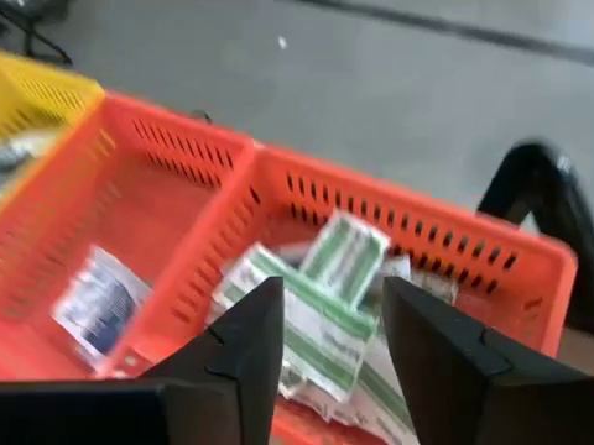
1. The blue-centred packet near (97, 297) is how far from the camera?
8.6 inches
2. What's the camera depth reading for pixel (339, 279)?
7.3 inches
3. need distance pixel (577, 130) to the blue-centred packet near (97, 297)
57.8 inches
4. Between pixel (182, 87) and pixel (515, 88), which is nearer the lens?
Pixel (515, 88)
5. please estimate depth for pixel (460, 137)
51.1 inches
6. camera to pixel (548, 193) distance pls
7.6 inches
